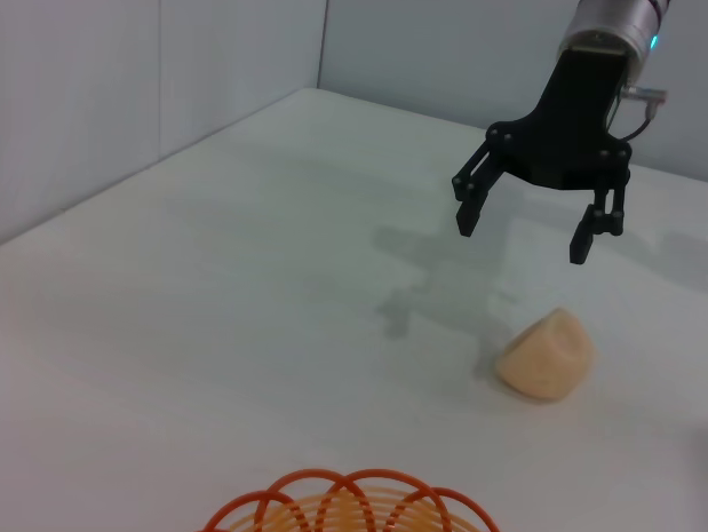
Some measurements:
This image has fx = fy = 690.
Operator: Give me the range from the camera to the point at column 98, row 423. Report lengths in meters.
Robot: Roughly 0.352 meters.
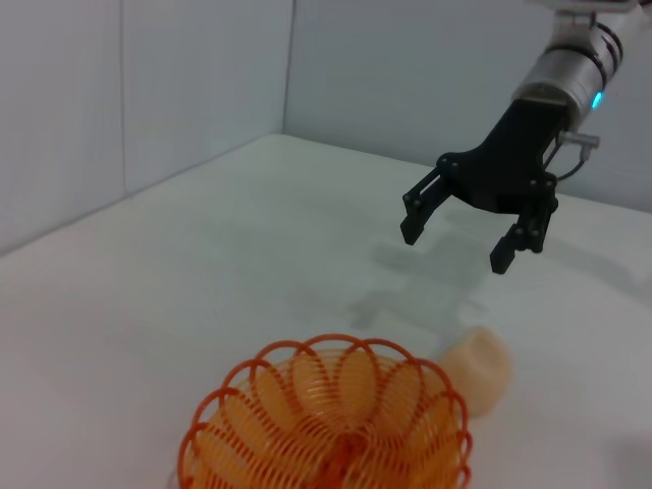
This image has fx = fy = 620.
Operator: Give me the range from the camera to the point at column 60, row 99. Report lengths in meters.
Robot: Roughly 0.500 meters.
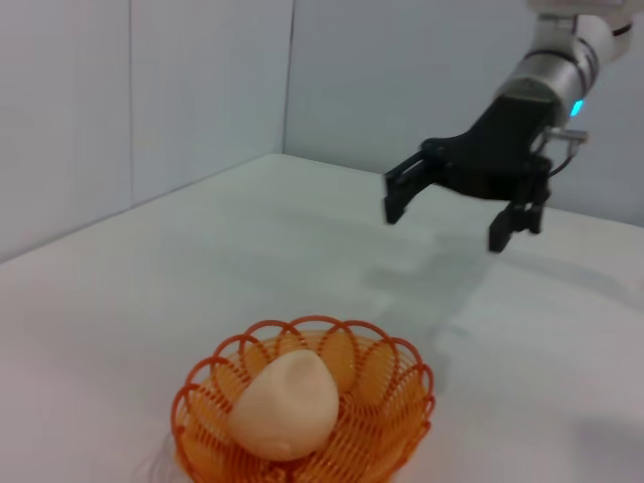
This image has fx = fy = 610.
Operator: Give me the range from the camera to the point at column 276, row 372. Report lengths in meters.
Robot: Roughly 0.321 meters.
